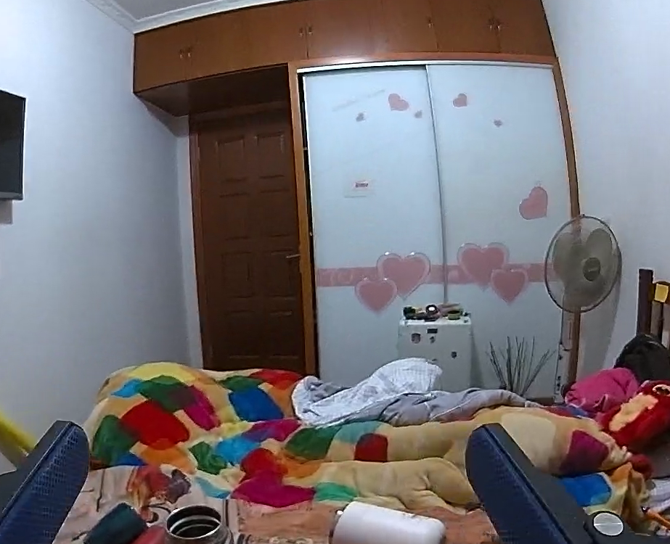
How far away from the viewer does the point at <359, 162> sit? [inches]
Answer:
The depth is 96 inches.
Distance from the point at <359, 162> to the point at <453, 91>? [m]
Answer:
~0.69 meters
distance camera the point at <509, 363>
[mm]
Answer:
It's 2348 millimeters away.
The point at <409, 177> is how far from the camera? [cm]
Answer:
Looks like 241 centimeters.
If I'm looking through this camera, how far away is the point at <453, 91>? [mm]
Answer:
Roughly 2342 millimeters.
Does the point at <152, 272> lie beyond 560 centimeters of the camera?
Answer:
Nope
